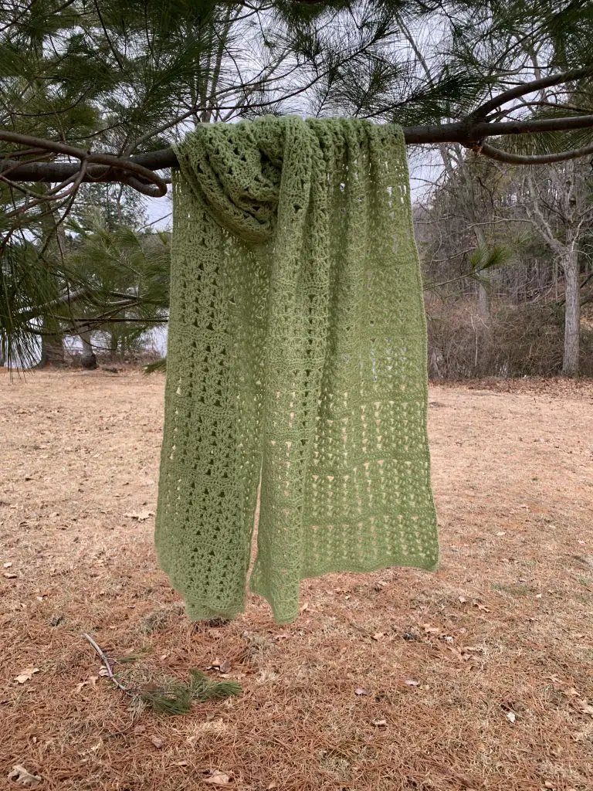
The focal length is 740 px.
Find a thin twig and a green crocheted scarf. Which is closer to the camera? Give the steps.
Thin twig: at (106, 665), depth ≈ 178.2 cm
Green crocheted scarf: at (294, 362), depth ≈ 122.5 cm
Comparison: 122.5 < 178.2
Answer: green crocheted scarf
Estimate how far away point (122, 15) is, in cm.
145.2
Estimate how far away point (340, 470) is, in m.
1.326
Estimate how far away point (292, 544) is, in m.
1.238
